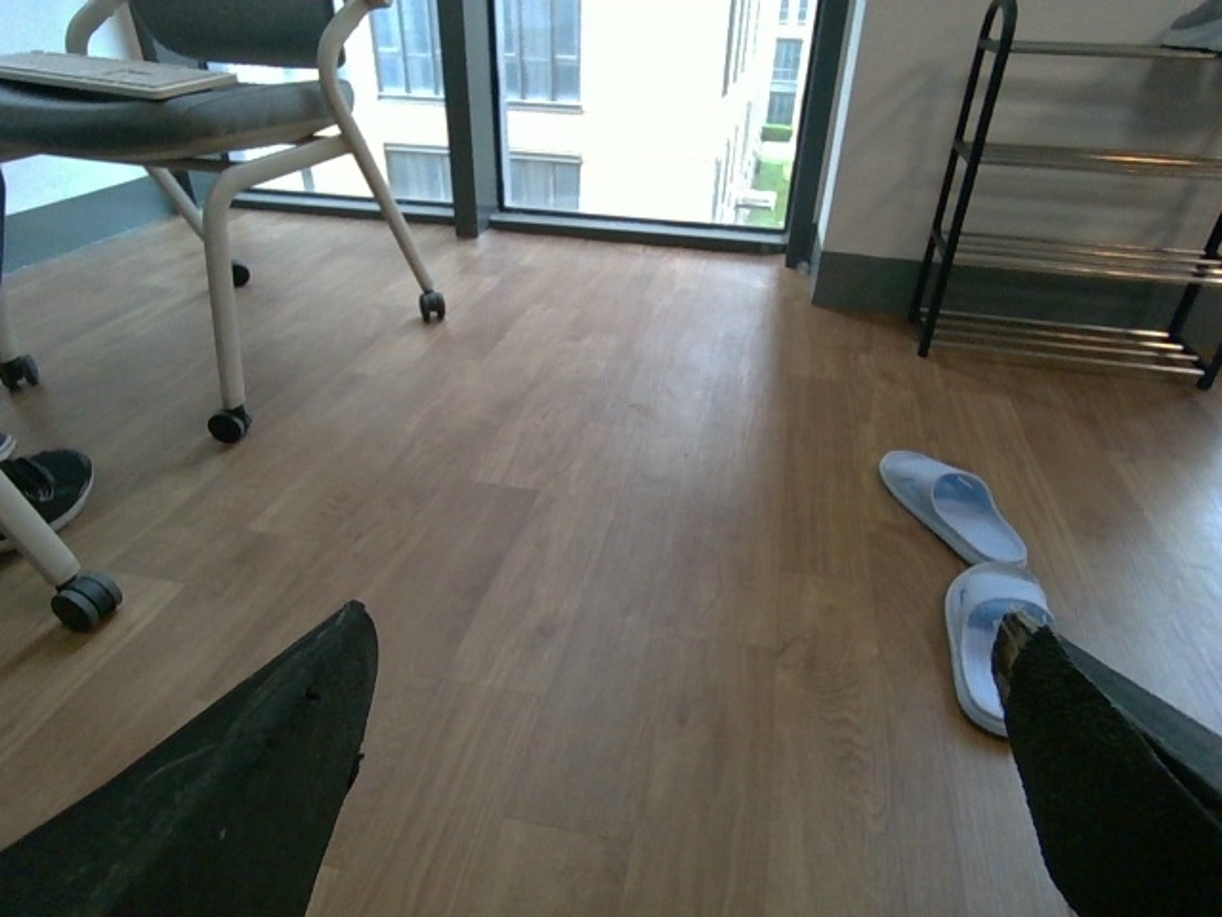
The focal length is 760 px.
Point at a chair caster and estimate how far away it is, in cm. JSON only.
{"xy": [86, 600], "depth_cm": 79.5}
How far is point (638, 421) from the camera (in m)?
1.195
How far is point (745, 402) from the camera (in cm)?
124.7
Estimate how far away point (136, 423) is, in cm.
117.1
